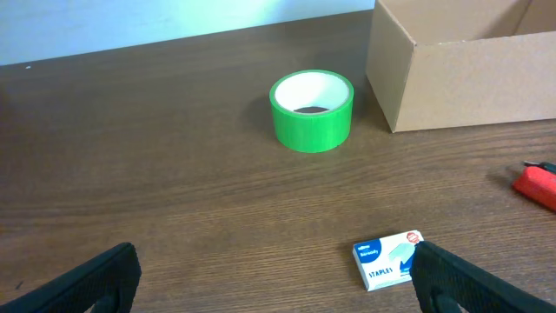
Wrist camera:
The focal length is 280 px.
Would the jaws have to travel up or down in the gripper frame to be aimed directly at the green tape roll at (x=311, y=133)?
It's down in the gripper's frame.
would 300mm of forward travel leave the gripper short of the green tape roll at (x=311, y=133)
No
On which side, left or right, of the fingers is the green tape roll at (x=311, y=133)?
The answer is right.
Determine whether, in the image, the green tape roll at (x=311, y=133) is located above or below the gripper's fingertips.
In the image, the green tape roll at (x=311, y=133) is above the gripper's fingertips.
